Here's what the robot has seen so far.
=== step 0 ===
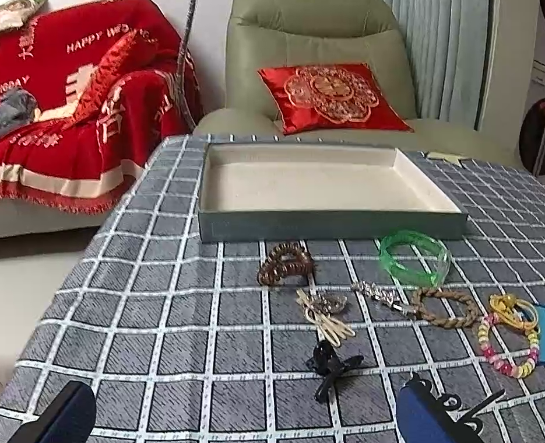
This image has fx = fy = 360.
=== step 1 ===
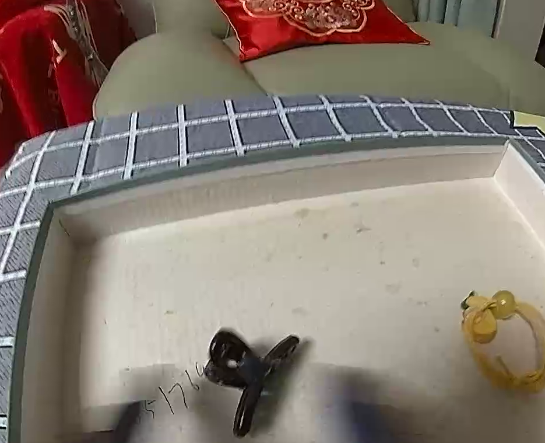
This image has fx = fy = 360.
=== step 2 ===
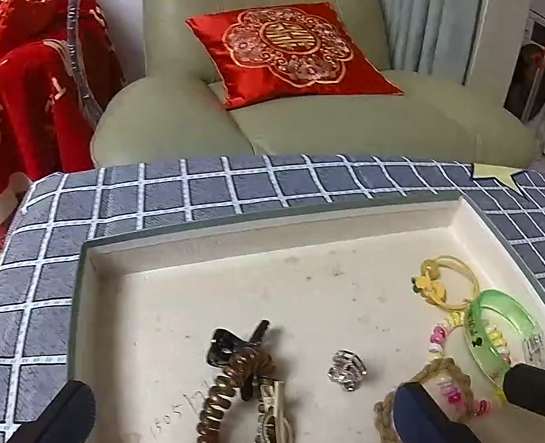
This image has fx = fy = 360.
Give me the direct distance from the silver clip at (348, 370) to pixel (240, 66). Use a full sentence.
The actual distance between the silver clip at (348, 370) and pixel (240, 66) is close to 72.6 centimeters.
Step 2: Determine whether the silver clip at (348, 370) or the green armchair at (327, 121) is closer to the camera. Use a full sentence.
Of the silver clip at (348, 370) and the green armchair at (327, 121), nearest the camera position is the silver clip.
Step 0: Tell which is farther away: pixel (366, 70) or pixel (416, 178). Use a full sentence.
Comparing pixel (366, 70) with pixel (416, 178), the object at greater depth is pixel (366, 70).
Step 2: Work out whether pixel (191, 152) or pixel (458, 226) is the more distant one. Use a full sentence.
Between pixel (191, 152) and pixel (458, 226), the more distant from the lens is pixel (191, 152).
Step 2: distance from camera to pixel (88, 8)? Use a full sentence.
The range from the camera to pixel (88, 8) is 99.8 centimeters.
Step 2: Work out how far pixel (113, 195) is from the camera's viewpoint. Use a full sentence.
From where the picture was taken, pixel (113, 195) is about 29.3 centimeters away.
